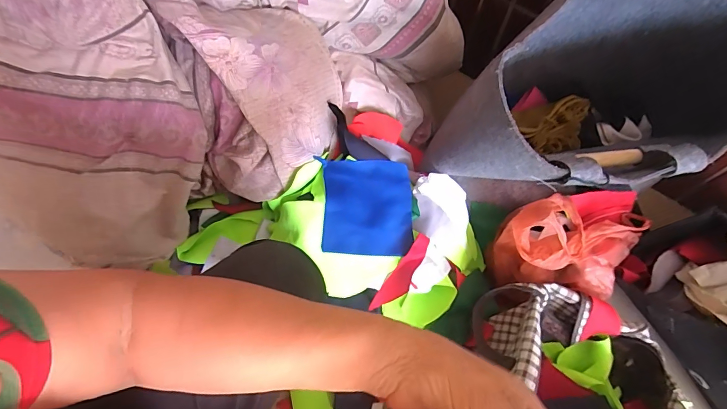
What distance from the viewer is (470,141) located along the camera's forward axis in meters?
0.537

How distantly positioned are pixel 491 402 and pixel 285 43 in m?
0.544

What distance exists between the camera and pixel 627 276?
674 millimetres

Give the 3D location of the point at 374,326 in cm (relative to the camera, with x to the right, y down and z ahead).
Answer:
(0.8, 8.2, 26.0)

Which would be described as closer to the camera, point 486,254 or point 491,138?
point 491,138

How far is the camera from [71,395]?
24.0cm

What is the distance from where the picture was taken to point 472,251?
0.714m

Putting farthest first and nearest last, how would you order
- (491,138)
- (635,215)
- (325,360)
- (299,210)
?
1. (635,215)
2. (299,210)
3. (491,138)
4. (325,360)

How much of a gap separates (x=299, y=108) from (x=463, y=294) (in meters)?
0.472

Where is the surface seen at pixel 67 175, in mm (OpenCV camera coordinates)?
(-379, -37, 496)

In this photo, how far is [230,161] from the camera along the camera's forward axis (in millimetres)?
591

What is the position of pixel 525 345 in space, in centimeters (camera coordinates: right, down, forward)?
(22.4, 19.5, 53.6)

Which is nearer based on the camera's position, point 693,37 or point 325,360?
point 325,360

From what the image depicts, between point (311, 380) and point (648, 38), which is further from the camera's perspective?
point (648, 38)

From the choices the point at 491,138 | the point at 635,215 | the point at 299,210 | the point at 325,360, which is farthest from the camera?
the point at 635,215

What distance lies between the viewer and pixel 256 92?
0.550m

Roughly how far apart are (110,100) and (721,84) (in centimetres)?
89.5

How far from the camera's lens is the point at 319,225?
0.601 metres

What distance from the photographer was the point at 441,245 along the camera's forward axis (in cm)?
64.7

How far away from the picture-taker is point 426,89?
32.33 inches

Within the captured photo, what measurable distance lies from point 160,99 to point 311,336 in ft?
1.269

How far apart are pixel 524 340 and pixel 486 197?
28.2 centimetres

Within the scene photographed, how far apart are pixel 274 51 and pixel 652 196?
0.873 m
